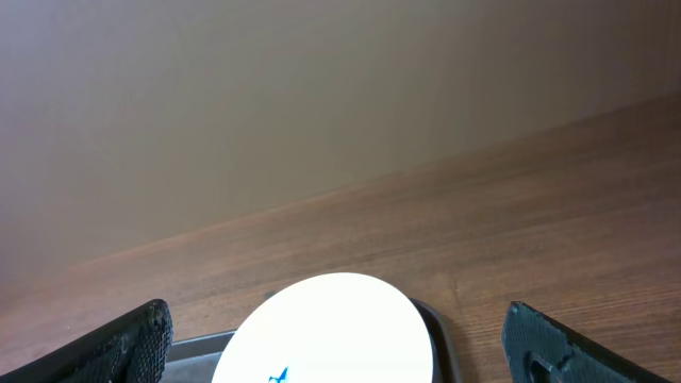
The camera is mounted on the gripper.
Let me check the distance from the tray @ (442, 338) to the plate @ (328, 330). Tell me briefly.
Roughly 10.2 cm.
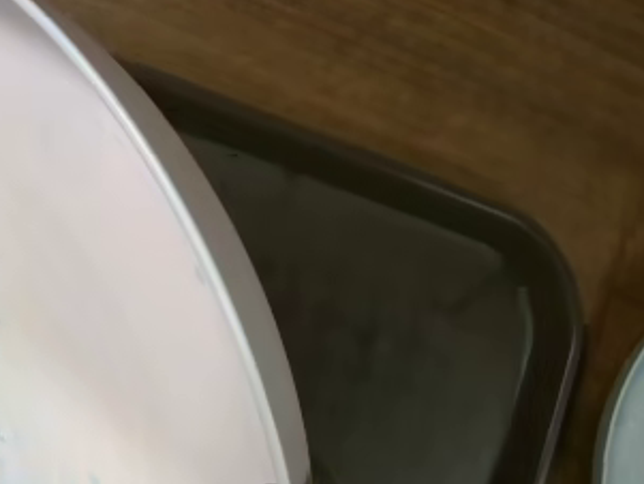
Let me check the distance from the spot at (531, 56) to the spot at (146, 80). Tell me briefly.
Roughly 16.2 cm.
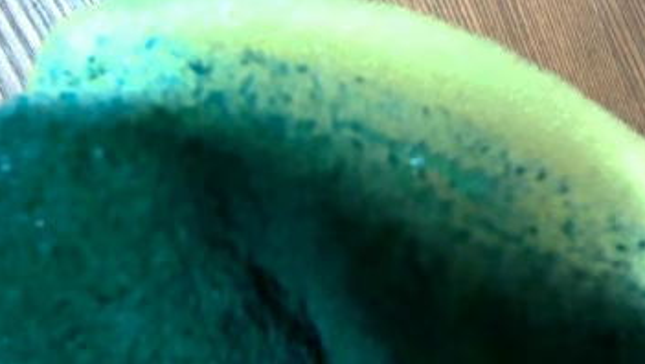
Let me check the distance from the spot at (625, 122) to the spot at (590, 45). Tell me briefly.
Roughly 4.4 cm.
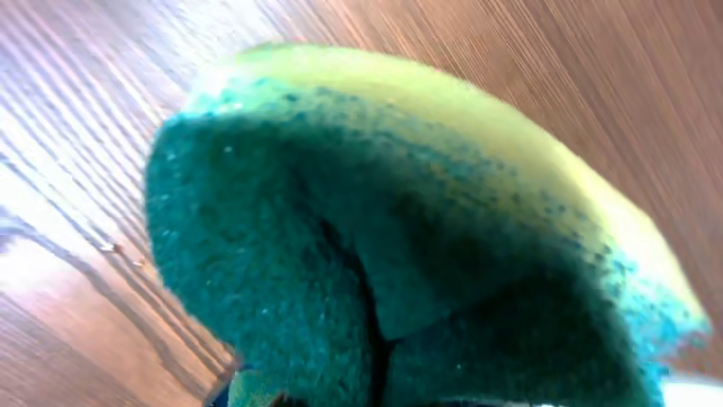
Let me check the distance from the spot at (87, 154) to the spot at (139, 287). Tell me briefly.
Roughly 9.2 cm.
